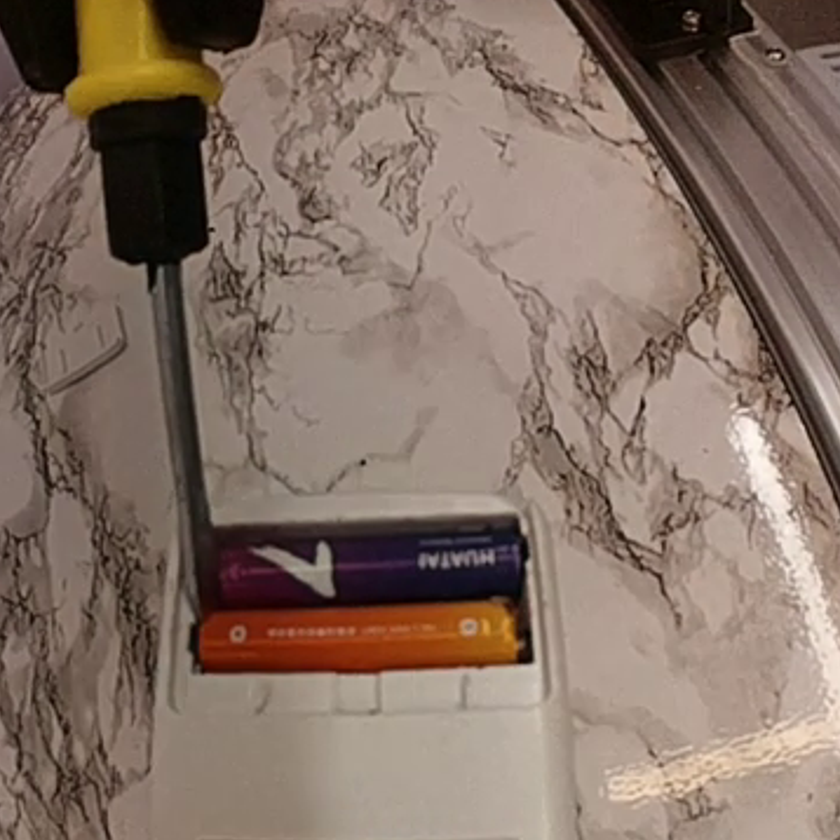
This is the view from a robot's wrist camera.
Please compute the straight-line distance between the purple battery at 395,566 and the screwdriver at 144,90.
=> 2.7 inches
From the camera's point of view, which is nearer: the orange battery at 468,634 or the screwdriver?
=> the screwdriver
Tell me how long the orange battery at 468,634 is, end to end.
=> 1.6 inches
Sanity check: how long is the purple battery at 395,566 really?
=> 1.7 inches
